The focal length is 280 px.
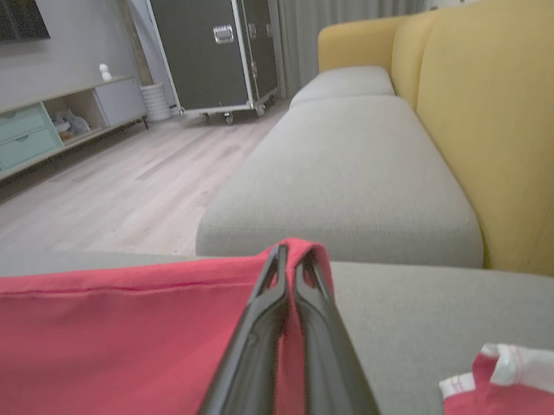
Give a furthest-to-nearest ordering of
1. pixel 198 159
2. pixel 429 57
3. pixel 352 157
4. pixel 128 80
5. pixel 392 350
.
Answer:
pixel 128 80 → pixel 198 159 → pixel 429 57 → pixel 352 157 → pixel 392 350

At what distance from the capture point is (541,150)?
0.367 metres

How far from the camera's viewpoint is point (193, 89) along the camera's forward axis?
2.523m

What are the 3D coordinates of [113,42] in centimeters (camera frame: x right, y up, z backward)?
(-159.0, 161.3, -291.7)

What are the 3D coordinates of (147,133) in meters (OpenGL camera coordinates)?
(-1.223, 0.697, -2.796)

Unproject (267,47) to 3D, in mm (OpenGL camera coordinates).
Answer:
(-88, 1523, -2833)

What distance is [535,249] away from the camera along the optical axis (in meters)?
0.393

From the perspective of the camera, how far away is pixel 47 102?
90.34 inches

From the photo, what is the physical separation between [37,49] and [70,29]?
0.403 metres

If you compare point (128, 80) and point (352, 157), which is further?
point (128, 80)

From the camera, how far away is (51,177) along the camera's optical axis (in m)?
2.039

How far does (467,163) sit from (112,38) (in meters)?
3.416

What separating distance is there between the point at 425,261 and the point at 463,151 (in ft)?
1.056

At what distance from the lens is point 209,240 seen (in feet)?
1.873

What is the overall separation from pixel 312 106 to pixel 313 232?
2.753 feet

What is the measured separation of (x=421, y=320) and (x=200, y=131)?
2.567 meters

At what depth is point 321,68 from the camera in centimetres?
249.2

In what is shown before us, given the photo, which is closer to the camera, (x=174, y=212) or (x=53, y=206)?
(x=174, y=212)

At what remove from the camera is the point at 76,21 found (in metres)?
2.537

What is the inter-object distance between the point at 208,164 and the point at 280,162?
47.48 inches

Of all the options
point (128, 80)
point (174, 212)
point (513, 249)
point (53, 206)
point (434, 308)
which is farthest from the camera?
point (128, 80)

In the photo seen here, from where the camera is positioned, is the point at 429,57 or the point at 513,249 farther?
the point at 429,57

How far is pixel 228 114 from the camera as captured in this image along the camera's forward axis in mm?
2596
